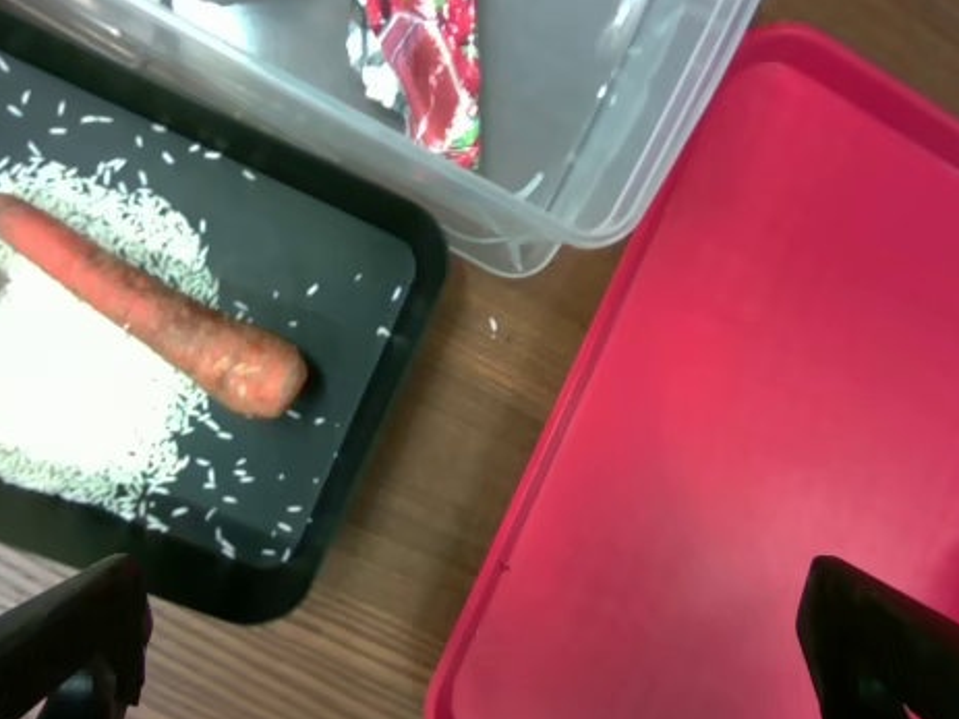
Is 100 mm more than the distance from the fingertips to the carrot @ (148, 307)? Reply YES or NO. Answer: NO.
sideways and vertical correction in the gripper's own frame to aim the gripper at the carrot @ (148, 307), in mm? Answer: 132 to the left; 29 down
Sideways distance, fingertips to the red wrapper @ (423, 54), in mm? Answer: 24 to the left
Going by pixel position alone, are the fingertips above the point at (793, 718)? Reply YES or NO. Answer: YES.
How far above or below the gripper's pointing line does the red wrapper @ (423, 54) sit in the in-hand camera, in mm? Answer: 61 up
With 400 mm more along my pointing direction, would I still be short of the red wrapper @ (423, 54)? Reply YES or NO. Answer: NO.
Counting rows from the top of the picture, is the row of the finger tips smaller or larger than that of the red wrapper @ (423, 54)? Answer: Larger.
